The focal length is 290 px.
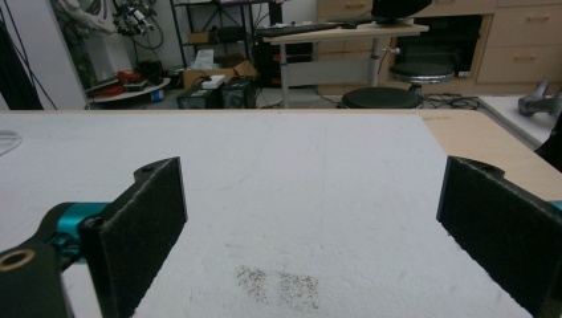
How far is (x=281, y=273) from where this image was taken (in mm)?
178

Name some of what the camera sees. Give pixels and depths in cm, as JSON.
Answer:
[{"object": "bare mat", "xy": [277, 184], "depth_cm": 26.5}]

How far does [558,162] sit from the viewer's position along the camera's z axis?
90.7 cm

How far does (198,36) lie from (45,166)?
298.2 cm

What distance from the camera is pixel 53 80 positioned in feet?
6.044

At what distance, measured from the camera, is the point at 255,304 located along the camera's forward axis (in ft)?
0.529

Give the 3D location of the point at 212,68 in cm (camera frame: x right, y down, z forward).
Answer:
(-62.9, -83.8, 266.7)

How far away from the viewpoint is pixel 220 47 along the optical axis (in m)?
3.092

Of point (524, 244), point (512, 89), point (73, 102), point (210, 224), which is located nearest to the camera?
point (524, 244)

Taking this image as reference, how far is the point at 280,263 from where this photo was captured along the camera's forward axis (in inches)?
7.30

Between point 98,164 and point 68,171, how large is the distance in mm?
31

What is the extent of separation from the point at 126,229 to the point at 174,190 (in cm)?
2.7

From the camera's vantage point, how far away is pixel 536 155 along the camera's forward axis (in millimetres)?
318

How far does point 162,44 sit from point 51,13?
4.697 ft

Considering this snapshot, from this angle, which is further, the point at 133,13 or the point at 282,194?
the point at 133,13

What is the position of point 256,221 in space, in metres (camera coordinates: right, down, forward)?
(-0.019, 0.049, 0.222)

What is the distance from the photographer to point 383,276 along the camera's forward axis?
17.1 centimetres

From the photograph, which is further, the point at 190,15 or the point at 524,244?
the point at 190,15
